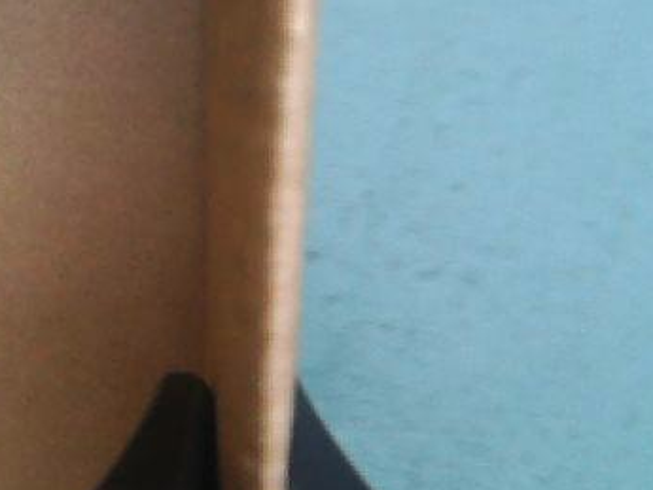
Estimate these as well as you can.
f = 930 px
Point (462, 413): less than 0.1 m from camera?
no

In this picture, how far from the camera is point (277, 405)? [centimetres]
10 cm

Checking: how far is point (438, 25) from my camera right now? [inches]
9 in

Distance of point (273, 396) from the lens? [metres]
0.10 m

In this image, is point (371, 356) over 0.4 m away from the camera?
no

